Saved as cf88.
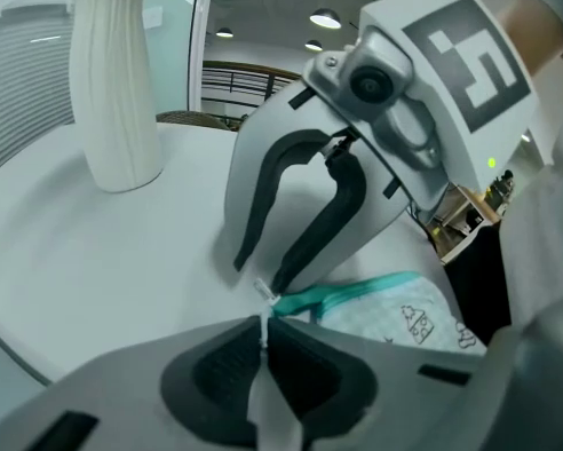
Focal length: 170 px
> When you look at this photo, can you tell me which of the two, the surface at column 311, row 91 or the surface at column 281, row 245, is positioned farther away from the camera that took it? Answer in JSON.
{"answer": "surface at column 281, row 245"}
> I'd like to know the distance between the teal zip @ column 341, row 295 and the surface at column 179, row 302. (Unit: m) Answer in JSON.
{"answer_m": 0.111}
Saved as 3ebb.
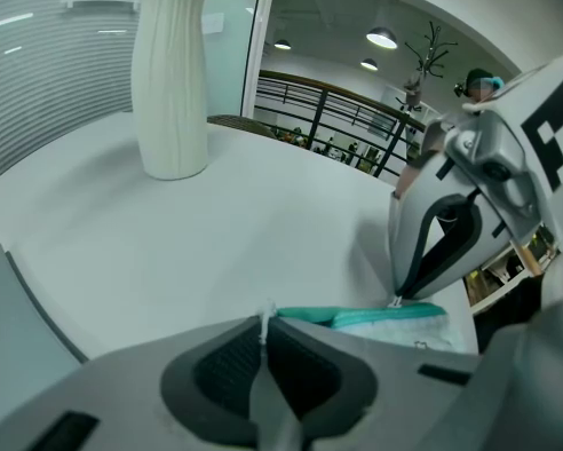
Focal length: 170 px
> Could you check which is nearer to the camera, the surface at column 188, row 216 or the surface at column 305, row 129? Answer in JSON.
{"answer": "surface at column 188, row 216"}
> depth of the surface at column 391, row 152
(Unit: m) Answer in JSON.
{"answer_m": 1.108}
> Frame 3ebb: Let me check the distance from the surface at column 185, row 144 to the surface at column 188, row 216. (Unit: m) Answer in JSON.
{"answer_m": 0.086}
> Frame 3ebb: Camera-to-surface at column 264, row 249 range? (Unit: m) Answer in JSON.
{"answer_m": 0.147}
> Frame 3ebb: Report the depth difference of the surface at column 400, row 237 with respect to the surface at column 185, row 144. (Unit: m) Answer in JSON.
{"answer_m": -0.051}
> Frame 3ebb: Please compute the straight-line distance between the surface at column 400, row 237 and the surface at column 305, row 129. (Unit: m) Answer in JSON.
{"answer_m": 2.808}
